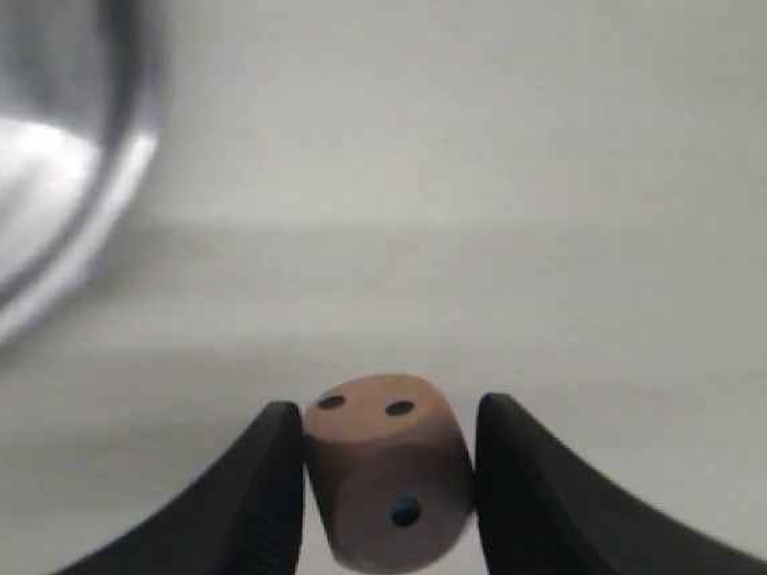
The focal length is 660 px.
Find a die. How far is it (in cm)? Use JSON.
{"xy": [386, 452], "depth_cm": 11.1}
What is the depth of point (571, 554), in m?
0.068
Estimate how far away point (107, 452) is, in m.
0.224
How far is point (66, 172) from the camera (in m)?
0.212
